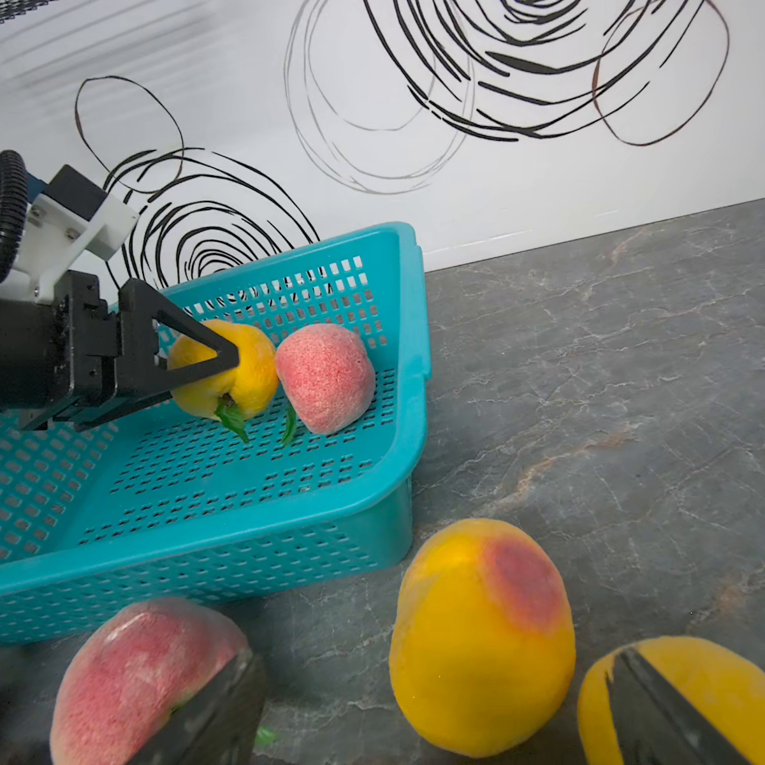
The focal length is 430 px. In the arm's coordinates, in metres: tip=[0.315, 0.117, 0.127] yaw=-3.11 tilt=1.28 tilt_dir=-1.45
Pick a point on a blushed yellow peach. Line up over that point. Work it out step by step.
Blushed yellow peach: pixel (481, 630)
Going straight down, the gripper lands at: (503, 702)
Offset right in the picture: about -0.003 m
Offset up in the picture: about 0.018 m
Picture right, in the arm's axes = (cos(yaw), sin(yaw)) = (cos(-3.11), sin(-3.11)) = (-1.000, -0.032)
Picture up, in the arm's axes = (-sin(yaw), cos(yaw)) = (0.032, -1.000)
Move = offset right * picture right + offset up * picture up = -0.003 * (-1.000, -0.032) + 0.018 * (0.032, -1.000) = (0.004, -0.018) m
Goal = tip + move = (0.315, 0.117) + (0.004, -0.018) = (0.319, 0.099) m
Distance to move = sqrt(0.004^2 + (-0.018)^2) = 0.018 m
Lined up before moving (within 0.02 m)? 0.018 < 0.02, so yes
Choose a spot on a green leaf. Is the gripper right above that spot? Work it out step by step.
Green leaf: pixel (233, 418)
Going straight down, the gripper lands at: (503, 702)
Offset right in the picture: about -0.203 m
Offset up in the picture: about 0.194 m
Picture right, in the arm's axes = (cos(yaw), sin(yaw)) = (cos(-3.11), sin(-3.11)) = (-1.000, -0.032)
Picture up, in the arm's axes = (-sin(yaw), cos(yaw)) = (0.032, -1.000)
Move = offset right * picture right + offset up * picture up = -0.203 * (-1.000, -0.032) + 0.194 * (0.032, -1.000) = (0.209, -0.188) m
Goal = tip + move = (0.315, 0.117) + (0.209, -0.188) = (0.524, -0.071) m
Distance to move = sqrt(0.209^2 + (-0.188)^2) = 0.281 m
Lined up (within 0.02 m)? 0.281 >= 0.02, so no
